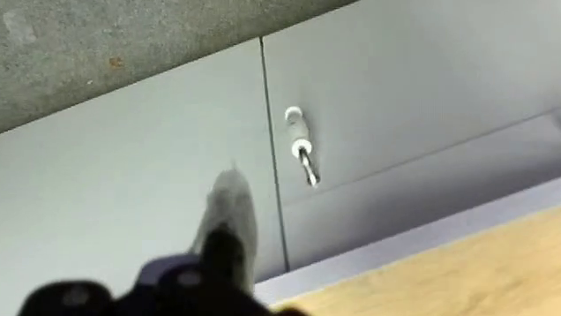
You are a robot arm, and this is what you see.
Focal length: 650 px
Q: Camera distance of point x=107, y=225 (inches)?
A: 24.9 inches
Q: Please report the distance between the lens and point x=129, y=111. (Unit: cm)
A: 94.8 centimeters
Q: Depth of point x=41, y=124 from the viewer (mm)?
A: 1045 millimeters
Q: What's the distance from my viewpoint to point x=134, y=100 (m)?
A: 0.990 meters
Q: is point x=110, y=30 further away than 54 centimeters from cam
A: yes
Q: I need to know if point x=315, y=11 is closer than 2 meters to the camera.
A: yes
